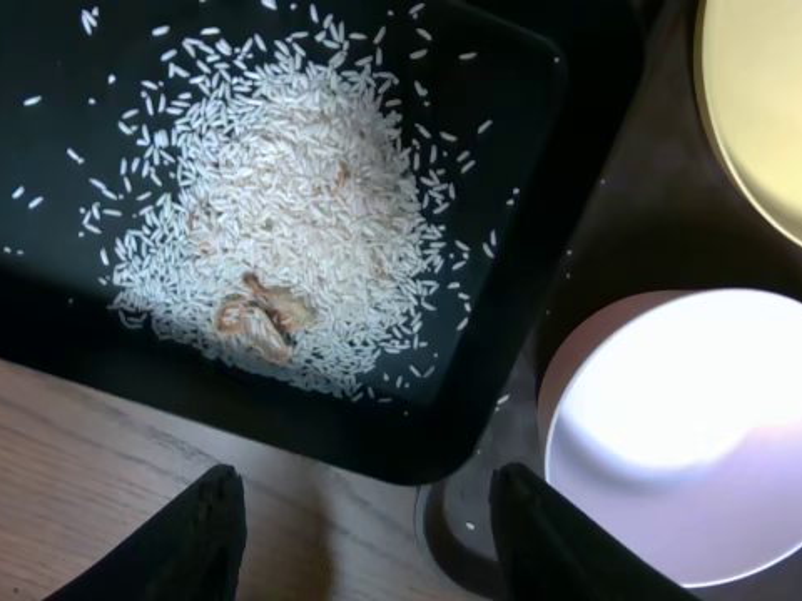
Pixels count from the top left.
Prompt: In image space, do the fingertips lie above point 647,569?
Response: Yes

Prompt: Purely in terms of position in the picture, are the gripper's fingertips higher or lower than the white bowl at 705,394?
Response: Lower

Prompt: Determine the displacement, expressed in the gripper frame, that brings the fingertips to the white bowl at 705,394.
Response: 154 mm right, 72 mm down, 128 mm forward

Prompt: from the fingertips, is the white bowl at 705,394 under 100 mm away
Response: No

